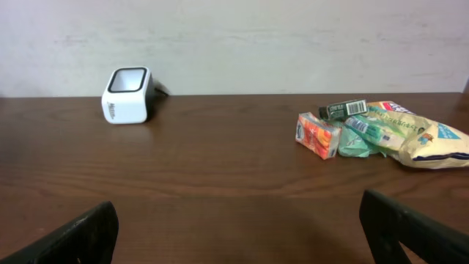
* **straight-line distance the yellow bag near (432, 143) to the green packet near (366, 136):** 7.7 cm.
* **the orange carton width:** 5.0 cm.
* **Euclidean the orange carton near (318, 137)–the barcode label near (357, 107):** 8.8 cm.
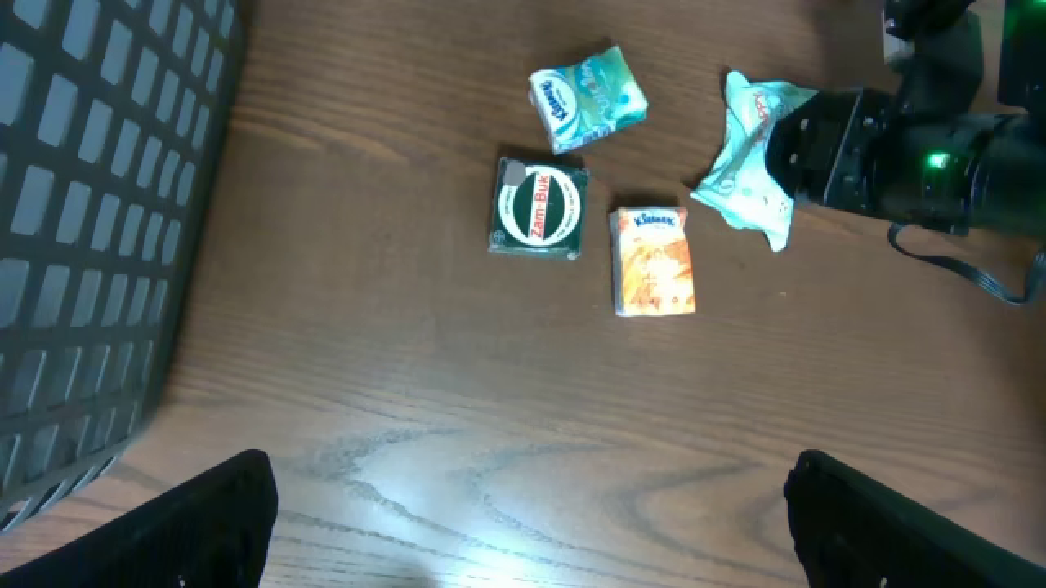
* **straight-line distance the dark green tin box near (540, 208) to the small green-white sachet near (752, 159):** 16.0 cm.
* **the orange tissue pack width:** 5.3 cm.
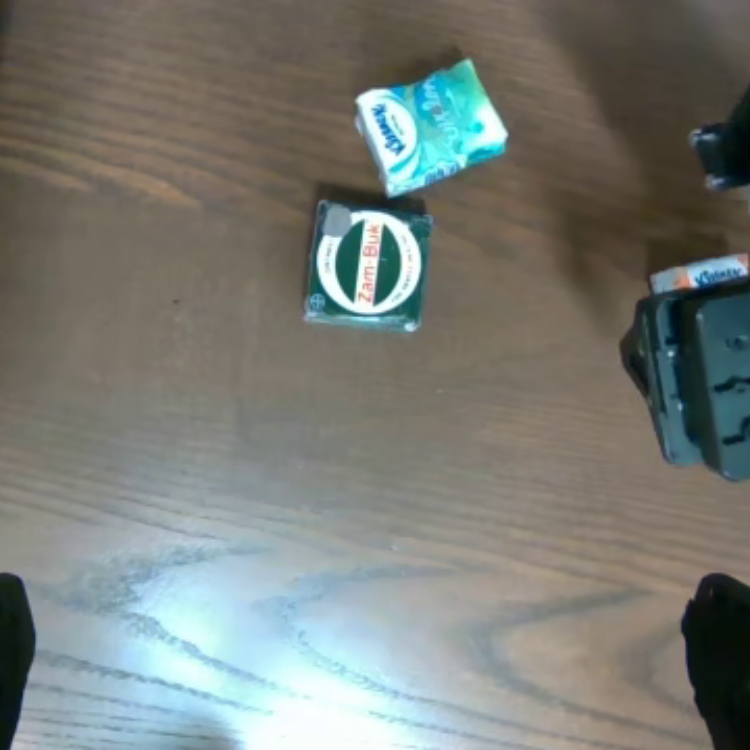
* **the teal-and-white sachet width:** 6.9 cm.
